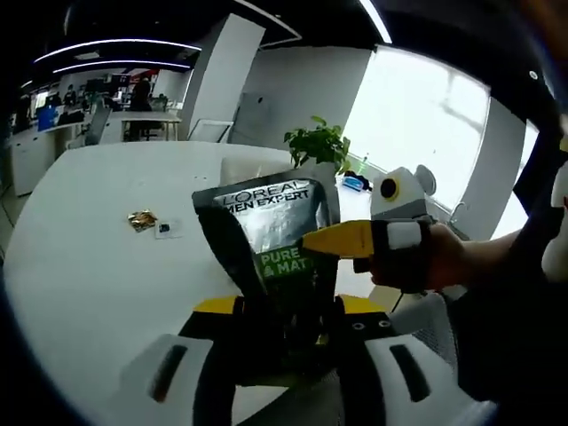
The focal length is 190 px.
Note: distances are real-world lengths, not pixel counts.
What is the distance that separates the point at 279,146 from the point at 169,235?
2871mm

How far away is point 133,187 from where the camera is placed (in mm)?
402

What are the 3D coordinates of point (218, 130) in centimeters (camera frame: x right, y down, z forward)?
(-53.2, -63.2, 127.4)

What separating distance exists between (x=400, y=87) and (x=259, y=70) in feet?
8.542

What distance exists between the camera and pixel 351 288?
0.364 m

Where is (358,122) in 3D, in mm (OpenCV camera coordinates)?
(949, -1198, 2186)

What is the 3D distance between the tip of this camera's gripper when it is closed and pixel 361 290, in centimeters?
31.9

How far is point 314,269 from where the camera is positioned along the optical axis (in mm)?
110

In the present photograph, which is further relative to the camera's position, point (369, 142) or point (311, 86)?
point (311, 86)

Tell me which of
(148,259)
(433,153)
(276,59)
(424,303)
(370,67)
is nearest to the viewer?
(424,303)

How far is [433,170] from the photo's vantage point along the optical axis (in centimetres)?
168.9

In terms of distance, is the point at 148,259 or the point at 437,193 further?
the point at 437,193

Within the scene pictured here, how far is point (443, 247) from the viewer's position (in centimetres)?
14.5

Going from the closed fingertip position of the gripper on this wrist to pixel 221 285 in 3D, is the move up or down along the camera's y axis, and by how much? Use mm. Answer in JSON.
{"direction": "down", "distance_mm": 69}

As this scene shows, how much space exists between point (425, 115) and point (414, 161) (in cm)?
63.1

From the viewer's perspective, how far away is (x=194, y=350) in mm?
50

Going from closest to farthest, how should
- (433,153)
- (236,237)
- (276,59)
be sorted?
(236,237), (433,153), (276,59)

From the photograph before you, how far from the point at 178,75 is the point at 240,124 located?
9.806ft

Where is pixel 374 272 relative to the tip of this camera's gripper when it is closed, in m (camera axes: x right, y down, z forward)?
(0.091, 0.010, 0.045)

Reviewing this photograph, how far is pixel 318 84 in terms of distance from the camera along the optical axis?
234.7 cm

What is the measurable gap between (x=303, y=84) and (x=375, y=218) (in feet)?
10.009

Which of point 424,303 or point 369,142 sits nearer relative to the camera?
point 424,303

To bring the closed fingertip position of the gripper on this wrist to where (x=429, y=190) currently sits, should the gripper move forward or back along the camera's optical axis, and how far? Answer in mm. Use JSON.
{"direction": "forward", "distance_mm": 51}

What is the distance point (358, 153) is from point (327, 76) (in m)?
1.292

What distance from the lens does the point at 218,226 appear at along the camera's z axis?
103 mm

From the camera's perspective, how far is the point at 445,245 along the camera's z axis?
0.475 feet

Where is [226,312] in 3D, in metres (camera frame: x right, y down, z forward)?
(-0.033, 0.053, 0.085)
